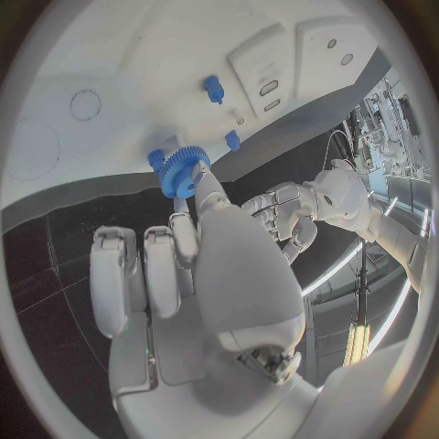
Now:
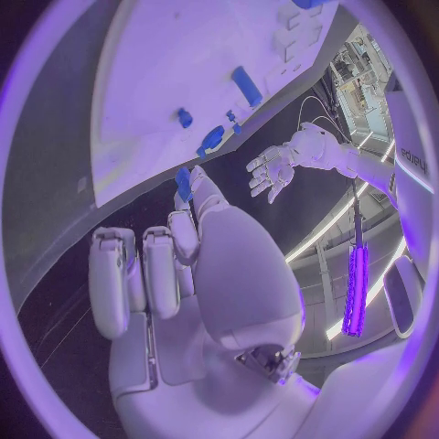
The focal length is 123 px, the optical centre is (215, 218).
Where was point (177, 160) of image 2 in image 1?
[109, 166]
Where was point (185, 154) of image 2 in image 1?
[121, 156]
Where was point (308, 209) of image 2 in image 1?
[304, 265]
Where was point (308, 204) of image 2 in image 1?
[305, 260]
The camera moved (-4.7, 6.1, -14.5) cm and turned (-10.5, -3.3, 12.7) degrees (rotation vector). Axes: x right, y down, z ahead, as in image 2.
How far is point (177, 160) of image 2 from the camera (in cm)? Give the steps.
In image 1: (109, 166)
Lens distortion: too large to triangulate
Depth by eye ≈ 25.3 cm
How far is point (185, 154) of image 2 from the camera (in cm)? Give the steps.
In image 1: (121, 156)
Lens distortion: too large to triangulate
Depth by eye ≈ 25.1 cm
